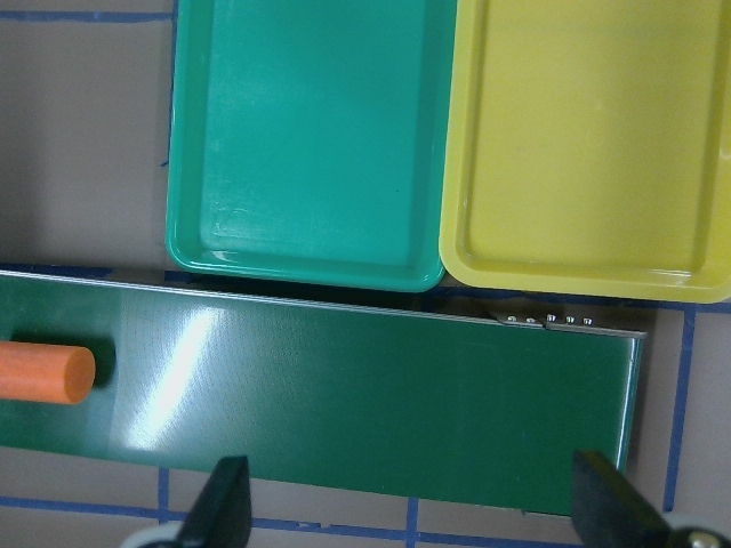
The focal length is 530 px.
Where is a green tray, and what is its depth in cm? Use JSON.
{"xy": [311, 105], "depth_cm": 48.1}
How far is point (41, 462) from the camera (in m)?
0.529
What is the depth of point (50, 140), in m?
0.501
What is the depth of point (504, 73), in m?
0.468
